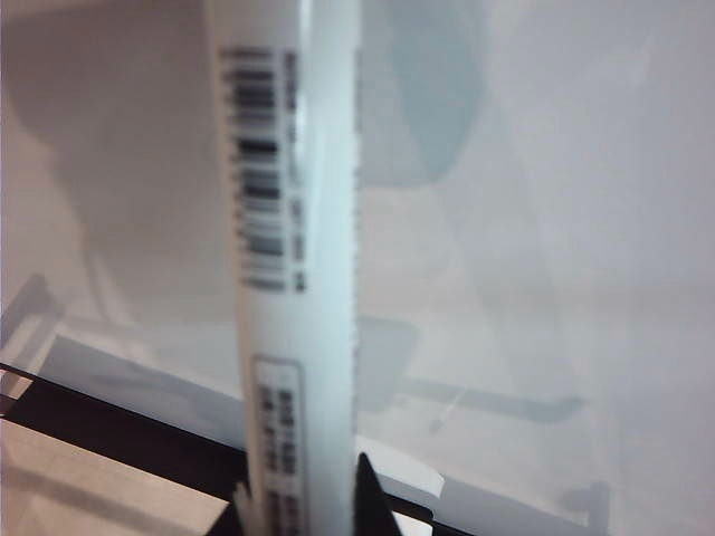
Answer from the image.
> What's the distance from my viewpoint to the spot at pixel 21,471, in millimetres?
It's about 975 millimetres away.
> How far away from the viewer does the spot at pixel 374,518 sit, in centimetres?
Looks like 7.8 centimetres.
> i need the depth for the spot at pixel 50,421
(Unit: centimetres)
Approximately 40.1 centimetres.
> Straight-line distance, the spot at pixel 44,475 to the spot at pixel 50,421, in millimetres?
Around 739 millimetres.
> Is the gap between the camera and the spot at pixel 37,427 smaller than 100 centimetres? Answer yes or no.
yes
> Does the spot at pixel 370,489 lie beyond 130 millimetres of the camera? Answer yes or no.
no
